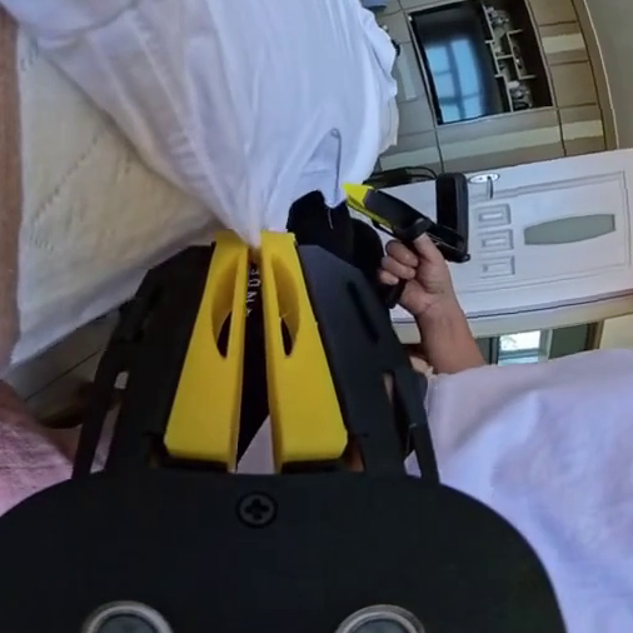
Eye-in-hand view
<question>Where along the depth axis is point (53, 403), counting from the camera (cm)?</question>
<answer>54.4 centimetres</answer>
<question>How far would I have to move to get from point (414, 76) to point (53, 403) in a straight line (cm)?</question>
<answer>397.9 centimetres</answer>
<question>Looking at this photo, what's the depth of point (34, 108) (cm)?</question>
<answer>4.9 centimetres</answer>
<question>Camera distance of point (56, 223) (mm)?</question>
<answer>72 millimetres</answer>
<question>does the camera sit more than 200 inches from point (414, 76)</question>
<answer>No</answer>
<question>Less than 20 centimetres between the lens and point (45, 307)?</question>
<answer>Yes</answer>
